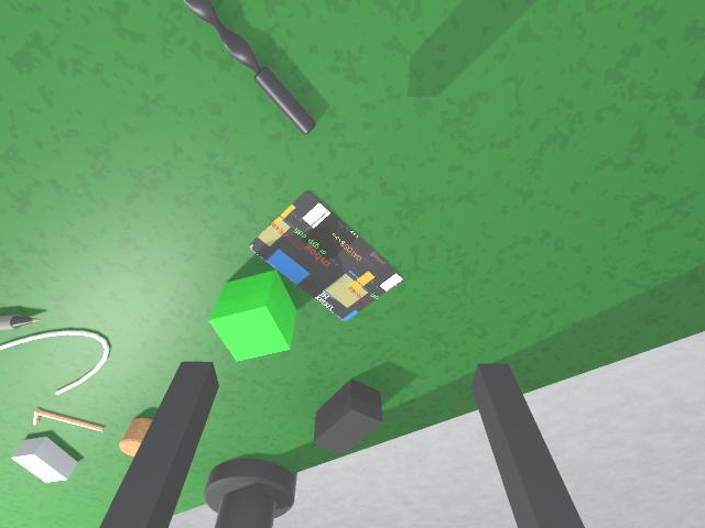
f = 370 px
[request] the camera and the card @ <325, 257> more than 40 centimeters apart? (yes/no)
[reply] no
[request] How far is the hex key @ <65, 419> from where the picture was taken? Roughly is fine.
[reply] around 32 centimeters
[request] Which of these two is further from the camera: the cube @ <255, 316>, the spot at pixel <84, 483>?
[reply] the spot at pixel <84, 483>
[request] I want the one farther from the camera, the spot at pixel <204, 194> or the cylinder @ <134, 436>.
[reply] the cylinder @ <134, 436>
